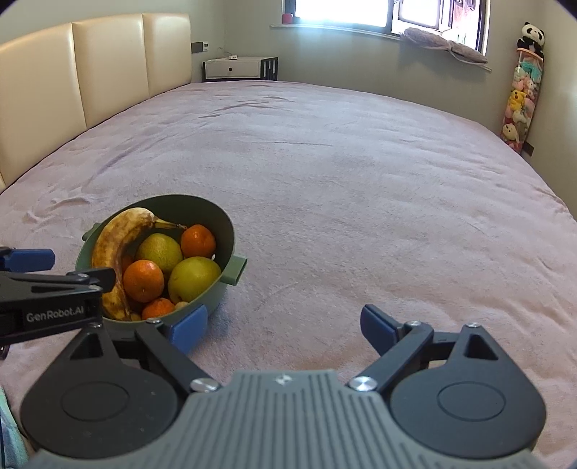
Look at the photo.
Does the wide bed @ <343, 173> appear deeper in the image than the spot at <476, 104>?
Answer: No
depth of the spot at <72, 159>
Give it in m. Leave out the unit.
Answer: 0.655
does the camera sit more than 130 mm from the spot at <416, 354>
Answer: No
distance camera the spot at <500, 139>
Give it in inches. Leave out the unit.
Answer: 39.6
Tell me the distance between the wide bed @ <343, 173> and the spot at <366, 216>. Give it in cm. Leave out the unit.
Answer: 15.0
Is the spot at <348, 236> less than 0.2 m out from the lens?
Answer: No
